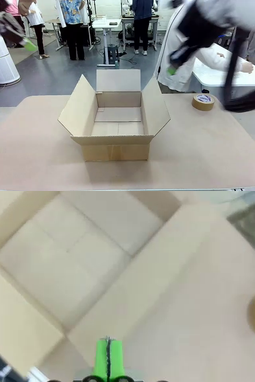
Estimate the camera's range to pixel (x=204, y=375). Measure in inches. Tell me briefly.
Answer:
Its depth is about 20.7 in.
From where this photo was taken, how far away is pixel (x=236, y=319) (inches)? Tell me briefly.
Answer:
22.1 in from the camera.
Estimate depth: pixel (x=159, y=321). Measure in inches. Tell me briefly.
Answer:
Somewhere near 20.6 in.
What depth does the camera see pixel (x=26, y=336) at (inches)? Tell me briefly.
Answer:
Roughly 12.8 in.
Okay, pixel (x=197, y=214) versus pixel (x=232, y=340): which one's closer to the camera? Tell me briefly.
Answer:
Pixel (x=197, y=214) is closer.
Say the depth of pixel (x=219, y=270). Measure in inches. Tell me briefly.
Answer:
22.5 in or so.
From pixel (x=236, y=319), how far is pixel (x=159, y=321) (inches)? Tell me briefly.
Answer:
Looks like 8.4 in.
